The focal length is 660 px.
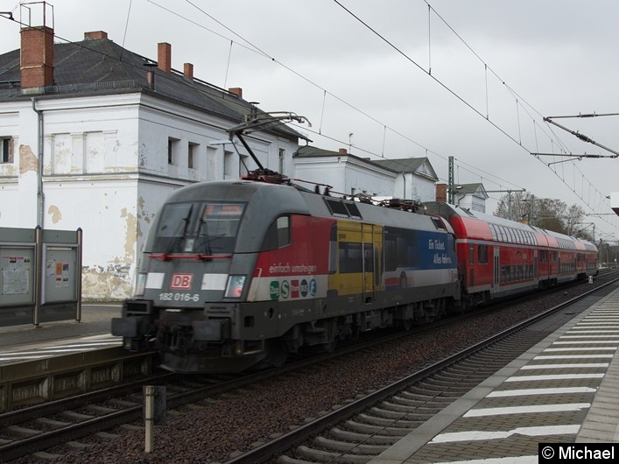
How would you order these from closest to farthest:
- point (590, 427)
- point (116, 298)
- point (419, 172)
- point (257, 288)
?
point (590, 427)
point (257, 288)
point (116, 298)
point (419, 172)

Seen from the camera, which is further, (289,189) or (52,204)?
(52,204)

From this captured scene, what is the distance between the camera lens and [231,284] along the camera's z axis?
9.56 m

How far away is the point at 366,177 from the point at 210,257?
130ft

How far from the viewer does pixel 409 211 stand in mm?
17077

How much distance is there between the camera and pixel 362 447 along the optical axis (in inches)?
280

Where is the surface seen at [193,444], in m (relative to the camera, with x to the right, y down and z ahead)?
(-1.25, 2.28, 7.06)

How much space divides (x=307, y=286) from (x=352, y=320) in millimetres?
2429

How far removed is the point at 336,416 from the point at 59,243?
466 inches

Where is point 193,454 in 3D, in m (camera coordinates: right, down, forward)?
(-1.18, 2.27, 6.69)

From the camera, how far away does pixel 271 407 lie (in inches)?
353

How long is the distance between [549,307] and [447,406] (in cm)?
1880

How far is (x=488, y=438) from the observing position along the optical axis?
6.89m

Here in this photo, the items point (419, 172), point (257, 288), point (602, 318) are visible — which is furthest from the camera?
point (419, 172)

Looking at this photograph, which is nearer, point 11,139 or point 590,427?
point 590,427

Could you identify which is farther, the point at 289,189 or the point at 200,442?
the point at 289,189

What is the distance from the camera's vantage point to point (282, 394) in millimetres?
9783

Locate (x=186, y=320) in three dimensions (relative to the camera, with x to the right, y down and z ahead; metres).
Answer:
(-1.79, 1.30, 9.59)

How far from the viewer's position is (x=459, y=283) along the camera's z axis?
20.5 metres

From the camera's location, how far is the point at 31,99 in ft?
94.3

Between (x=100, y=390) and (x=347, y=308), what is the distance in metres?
4.75

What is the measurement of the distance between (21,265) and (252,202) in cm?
893

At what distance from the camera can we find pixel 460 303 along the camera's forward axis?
2136 centimetres
